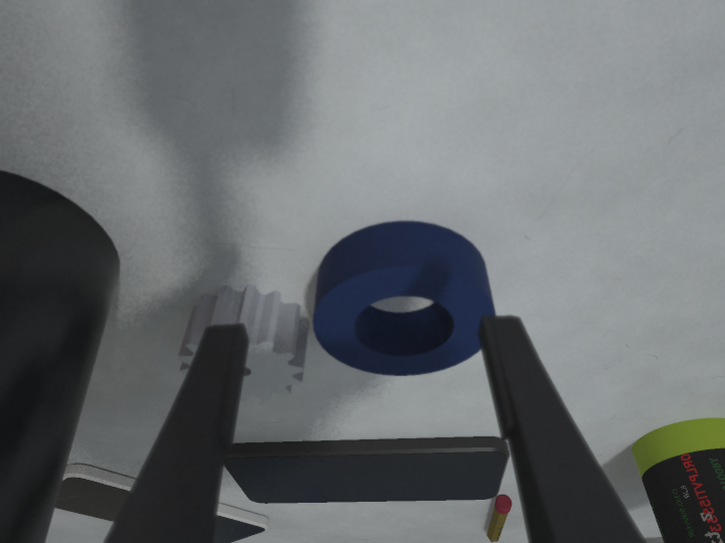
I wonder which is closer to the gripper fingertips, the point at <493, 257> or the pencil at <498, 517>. The point at <493, 257>, it's closer.
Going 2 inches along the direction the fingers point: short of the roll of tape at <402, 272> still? nope
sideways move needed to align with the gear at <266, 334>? That's 1.2 inches left.
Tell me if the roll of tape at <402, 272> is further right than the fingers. yep
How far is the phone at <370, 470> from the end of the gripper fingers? 7.7 inches in a straight line.
